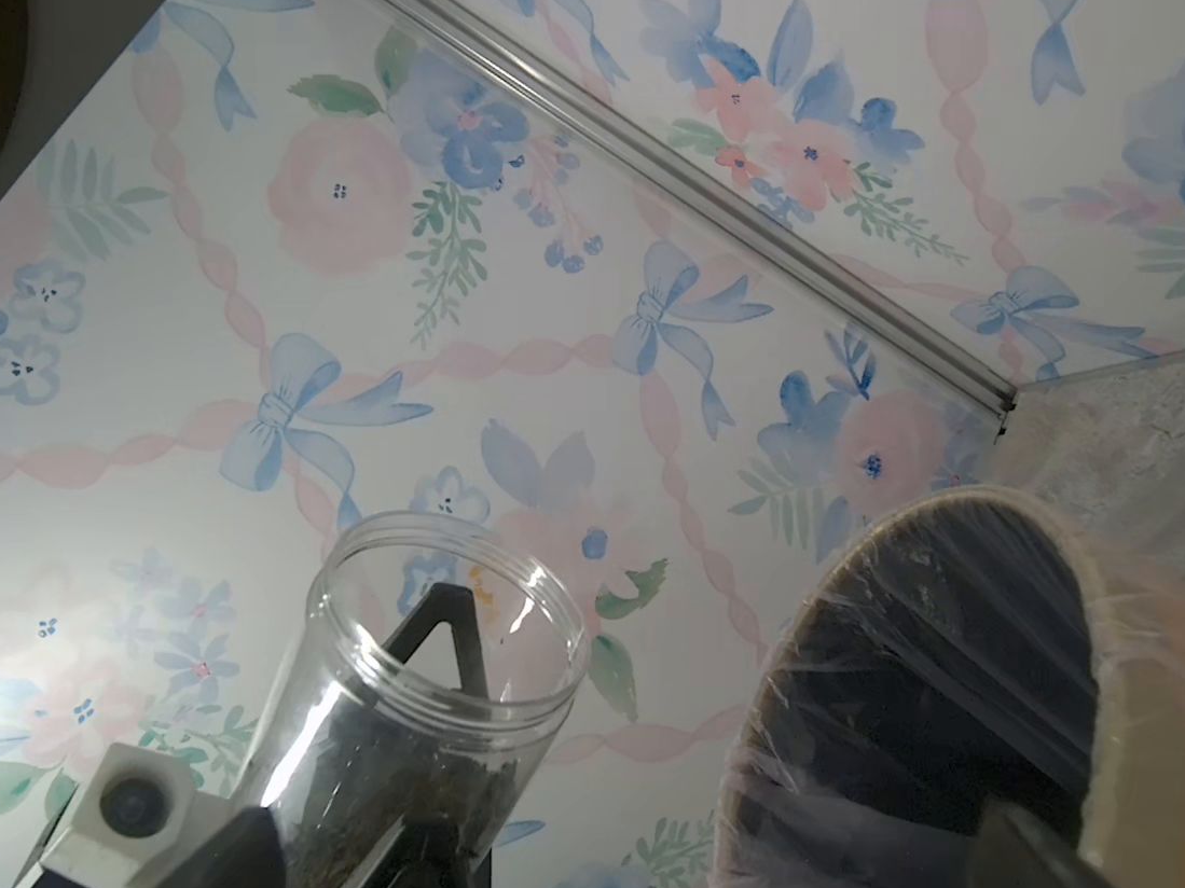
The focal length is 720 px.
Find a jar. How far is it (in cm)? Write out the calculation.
Position in the image: (377, 744)
Opposite edges: (280, 673), (513, 803)
Size in the image = √((513 − 280)² + (803 − 673)²) = 267 px
Physical size ≈ 7.7 cm
Depth = focal length × physical size / size in the image = 720 × 7.7 / 267 = 20.8 cm
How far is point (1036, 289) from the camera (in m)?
0.665
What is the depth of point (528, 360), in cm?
74.2
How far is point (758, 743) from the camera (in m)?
0.381
